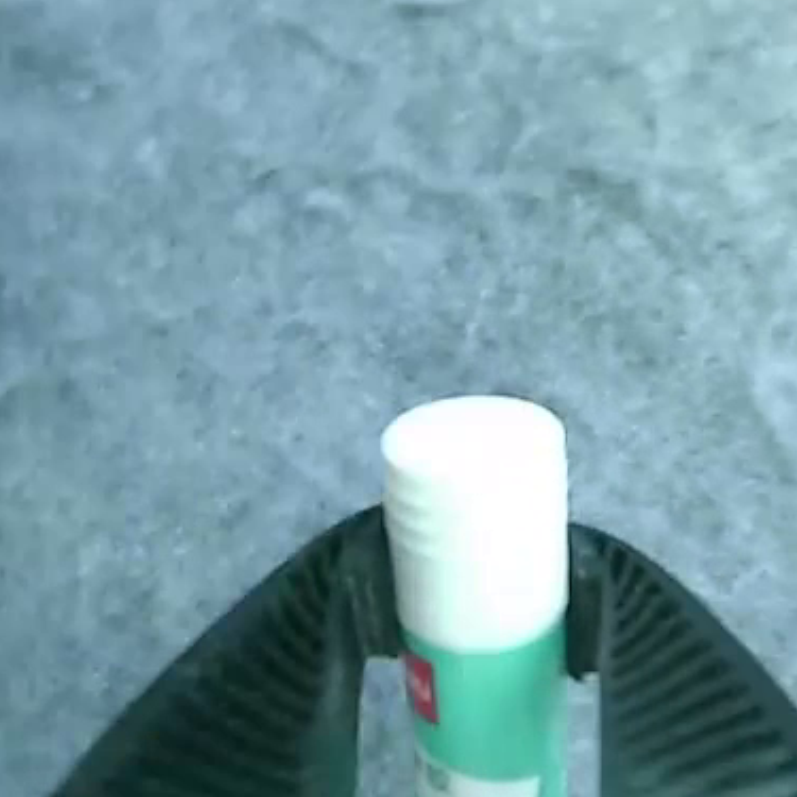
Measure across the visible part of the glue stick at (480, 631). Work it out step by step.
Actual span ≈ 1.9 cm
Edge pixels: (403, 633), (563, 630)
Span in the image = √((563 - 403)² + (633 - 630)²) = 160 px
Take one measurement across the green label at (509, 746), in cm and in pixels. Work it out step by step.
Actual span ≈ 1.9 cm
Edge pixels: (417, 749), (564, 745)
Span in the image = √((564 - 417)² + (749 - 745)²) = 147 px
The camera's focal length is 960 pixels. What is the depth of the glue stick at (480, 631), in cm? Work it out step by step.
Depth = focal length · actual span / span in the image = 960 · 1.9 / 160 = 11.4 cm
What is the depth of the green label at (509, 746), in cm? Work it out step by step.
Depth = focal length · actual span / span in the image = 960 · 1.9 / 147 = 12.4 cm
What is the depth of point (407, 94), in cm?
16.5
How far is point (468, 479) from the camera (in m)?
0.107
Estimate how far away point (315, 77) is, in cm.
16.4
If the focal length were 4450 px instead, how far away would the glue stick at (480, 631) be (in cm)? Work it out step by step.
Depth = focal length · actual span / span in the image = 4450 · 1.9 / 160 = 52.8 cm
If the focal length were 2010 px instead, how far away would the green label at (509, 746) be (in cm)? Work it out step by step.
Depth = focal length · actual span / span in the image = 2010 · 1.9 / 147 = 26.0 cm
